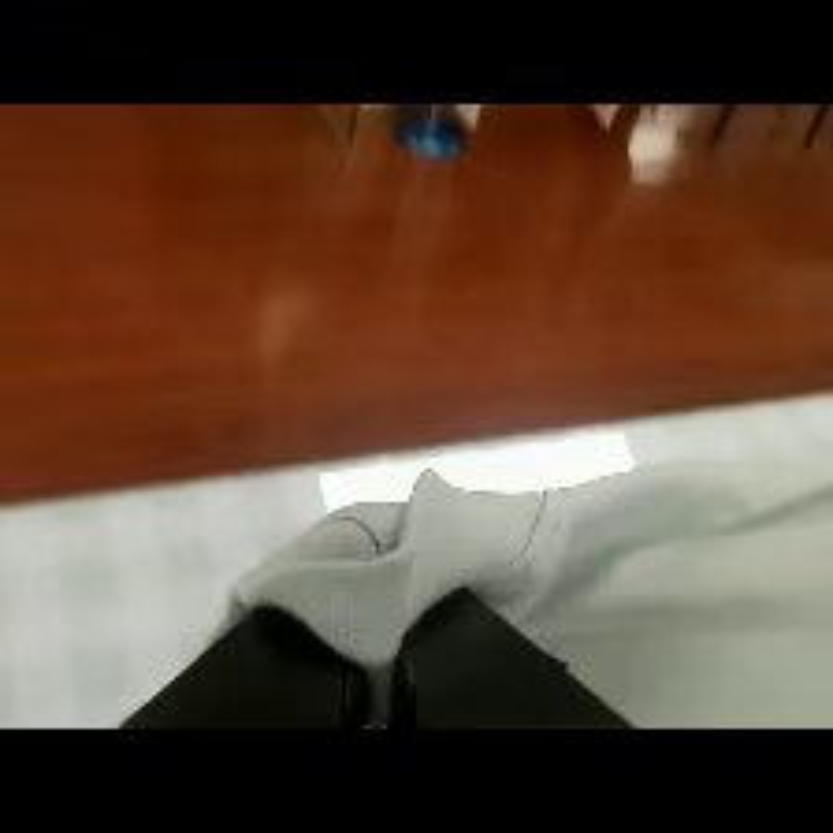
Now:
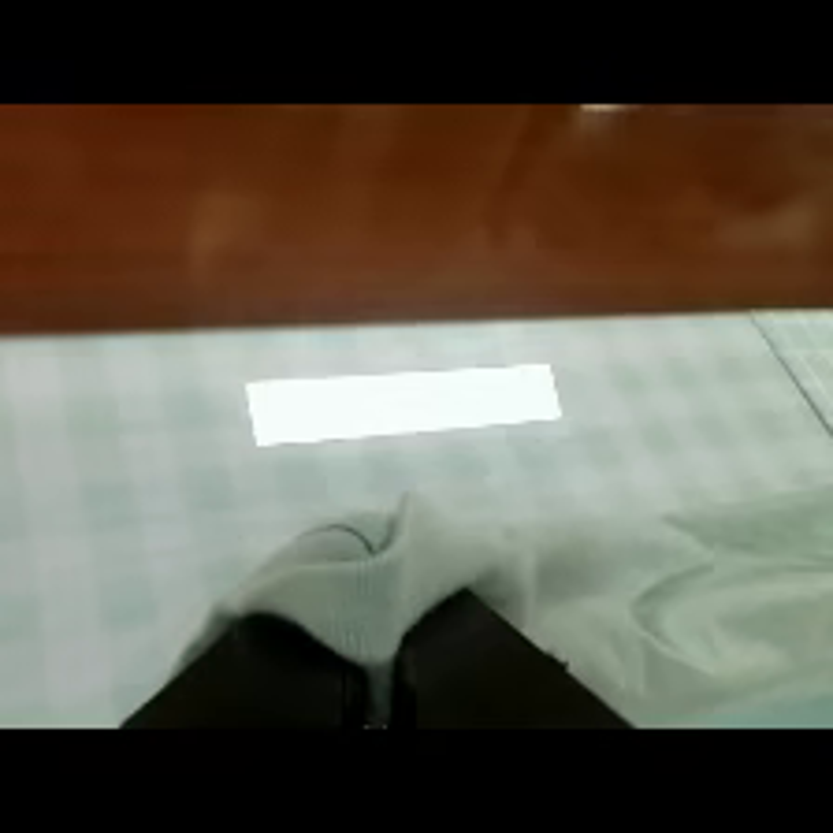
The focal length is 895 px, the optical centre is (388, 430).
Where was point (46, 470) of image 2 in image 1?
[152, 617]
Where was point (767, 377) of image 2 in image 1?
out of view
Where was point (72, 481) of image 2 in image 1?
[178, 626]
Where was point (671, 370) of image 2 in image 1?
[770, 458]
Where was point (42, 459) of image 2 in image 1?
[148, 605]
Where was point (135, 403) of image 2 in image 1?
[234, 540]
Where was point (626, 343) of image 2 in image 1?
[720, 434]
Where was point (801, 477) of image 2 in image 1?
out of view
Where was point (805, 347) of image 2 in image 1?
out of view
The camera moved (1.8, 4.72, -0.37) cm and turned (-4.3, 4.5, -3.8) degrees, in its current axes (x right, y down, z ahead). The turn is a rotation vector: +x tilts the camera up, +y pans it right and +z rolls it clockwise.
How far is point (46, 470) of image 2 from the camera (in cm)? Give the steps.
Match in image 1: (152, 617)
Lens distortion: small
Without the rotation = (152, 617) rotated by (4.3, -4.5, 3.8) degrees = (69, 533)
Disparity in y = 533 - 470 = 63 px
Pixels from centre = 533 - 430 = 103 px
Depth = (focal length · move down - pixels from centre · move ahead) / disparity = (895 · 4.72 - 103 · (-0.37)) / 63 = (4224.4 - (-38.11)) / 63 = 4262.51 / 63 = 67.7 cm
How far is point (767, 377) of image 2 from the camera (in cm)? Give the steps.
Match in image 1: out of view, so can't triangulate
Depth ≈ 102.0 cm
